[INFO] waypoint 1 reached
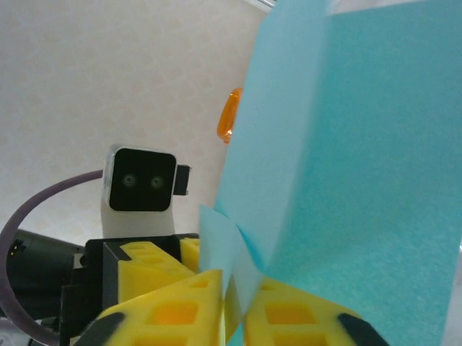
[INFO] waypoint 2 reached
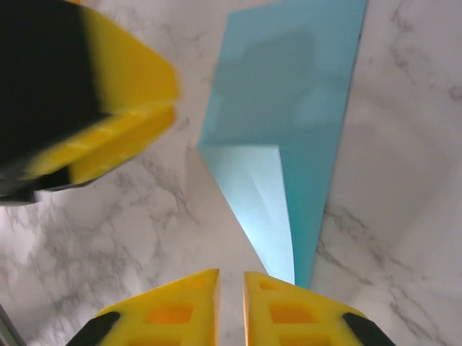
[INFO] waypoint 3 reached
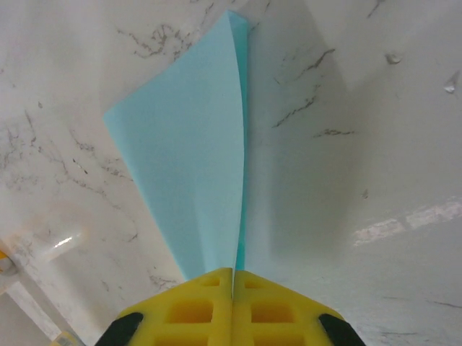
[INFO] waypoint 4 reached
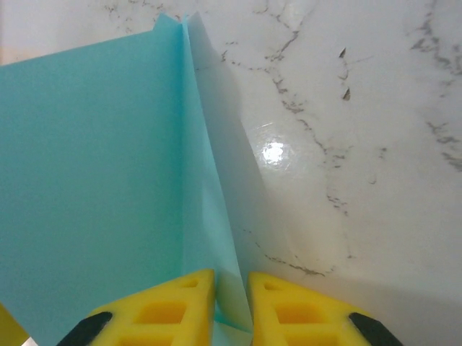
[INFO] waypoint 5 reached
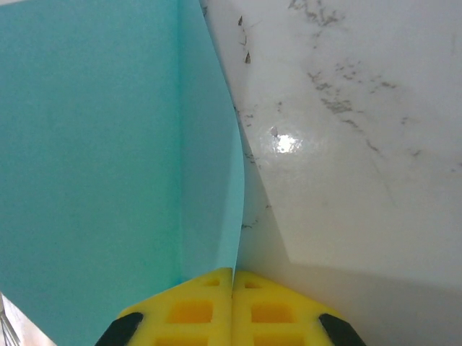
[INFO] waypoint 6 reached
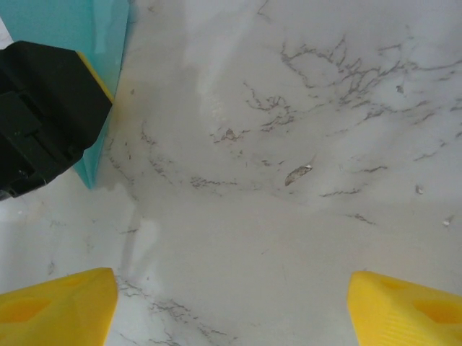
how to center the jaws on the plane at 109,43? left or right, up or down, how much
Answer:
9 cm left, 7 cm up.
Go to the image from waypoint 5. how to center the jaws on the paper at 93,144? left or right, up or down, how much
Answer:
4 cm left, 4 cm up.
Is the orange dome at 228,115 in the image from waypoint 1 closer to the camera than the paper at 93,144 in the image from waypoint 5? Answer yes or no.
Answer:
No.
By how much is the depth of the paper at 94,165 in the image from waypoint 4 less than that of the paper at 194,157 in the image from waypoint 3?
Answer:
3 cm.
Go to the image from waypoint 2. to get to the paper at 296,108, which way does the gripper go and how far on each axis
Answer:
4 cm right, 4 cm up, 10 cm forward.
